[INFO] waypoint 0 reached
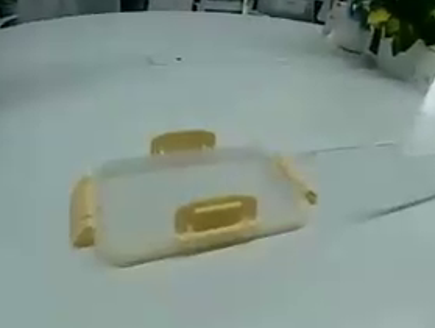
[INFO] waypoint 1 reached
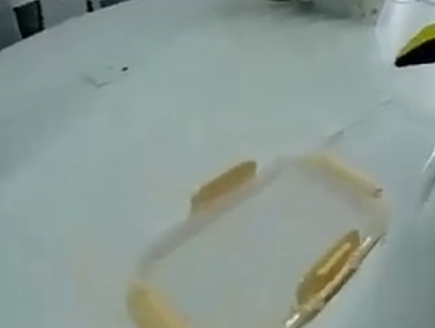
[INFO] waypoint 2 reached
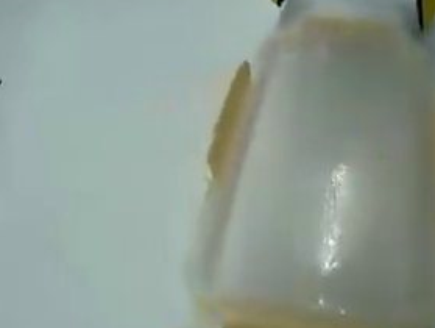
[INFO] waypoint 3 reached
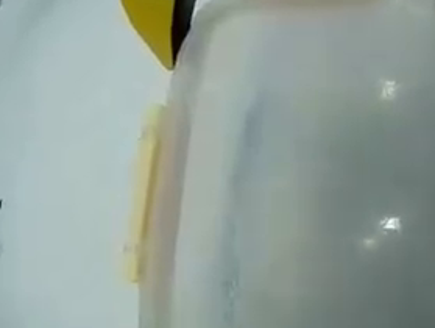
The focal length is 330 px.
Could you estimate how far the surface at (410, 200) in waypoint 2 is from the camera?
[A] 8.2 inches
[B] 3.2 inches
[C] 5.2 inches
C
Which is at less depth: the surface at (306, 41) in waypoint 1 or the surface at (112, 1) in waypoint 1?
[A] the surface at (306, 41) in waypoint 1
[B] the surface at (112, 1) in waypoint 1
A
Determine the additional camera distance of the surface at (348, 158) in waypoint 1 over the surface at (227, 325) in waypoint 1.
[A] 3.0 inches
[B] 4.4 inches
B
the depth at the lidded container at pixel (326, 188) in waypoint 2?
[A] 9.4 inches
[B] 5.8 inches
B
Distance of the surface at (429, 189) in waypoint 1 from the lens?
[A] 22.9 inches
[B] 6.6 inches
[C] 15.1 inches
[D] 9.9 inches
D
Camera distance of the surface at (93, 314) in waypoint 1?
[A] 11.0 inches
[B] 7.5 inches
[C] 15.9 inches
B
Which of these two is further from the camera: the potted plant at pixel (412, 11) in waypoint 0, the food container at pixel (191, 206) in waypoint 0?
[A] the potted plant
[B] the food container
A
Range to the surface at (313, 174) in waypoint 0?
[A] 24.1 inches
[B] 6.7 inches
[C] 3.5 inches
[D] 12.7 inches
D
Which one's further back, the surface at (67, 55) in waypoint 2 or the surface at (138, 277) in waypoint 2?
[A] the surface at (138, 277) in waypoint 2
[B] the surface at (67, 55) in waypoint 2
B
